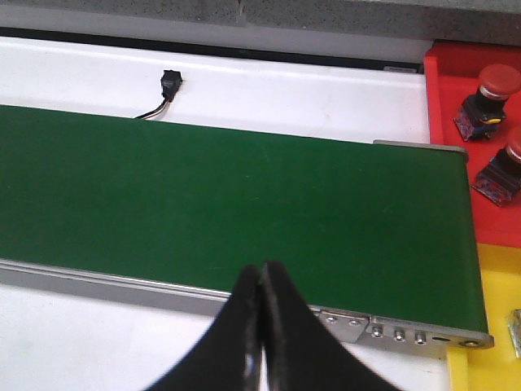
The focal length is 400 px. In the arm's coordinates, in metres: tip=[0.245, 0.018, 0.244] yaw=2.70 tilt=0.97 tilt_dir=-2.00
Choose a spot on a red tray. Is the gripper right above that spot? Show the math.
Red tray: at (453, 64)
Where the gripper would land: (275, 389)
Offset right in the picture: about 0.216 m
Offset up in the picture: about 0.338 m
Picture right, in the arm's axes = (cos(yaw), sin(yaw)) = (cos(2.70), sin(2.70)) = (-0.904, 0.427)
Picture up, in the arm's axes = (-sin(yaw), cos(yaw)) = (-0.427, -0.904)
Move = offset right * picture right + offset up * picture up = 0.216 * (-0.904, 0.427) + 0.338 * (-0.427, -0.904) = (-0.340, -0.213) m
Target = tip + move = (0.245, 0.018) + (-0.340, -0.213) = (-0.095, -0.195) m
Distance to move = sqrt((-0.340)^2 + (-0.213)^2) = 0.401 m
Lined up (within 0.02 m)? 0.401 >= 0.02, so no
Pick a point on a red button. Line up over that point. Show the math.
Red button: at (500, 79)
Where the gripper would land: (275, 389)
Offset right in the picture: about 0.214 m
Offset up in the picture: about 0.248 m
Picture right, in the arm's axes = (cos(yaw), sin(yaw)) = (cos(2.70), sin(2.70)) = (-0.904, 0.427)
Picture up, in the arm's axes = (-sin(yaw), cos(yaw)) = (-0.427, -0.904)
Move = offset right * picture right + offset up * picture up = 0.214 * (-0.904, 0.427) + 0.248 * (-0.427, -0.904) = (-0.299, -0.133) m
Target = tip + move = (0.245, 0.018) + (-0.299, -0.133) = (-0.054, -0.115) m
Distance to move = sqrt((-0.299)^2 + (-0.133)^2) = 0.327 m
Already lined up (within 0.02 m)? 0.327 >= 0.02, so no
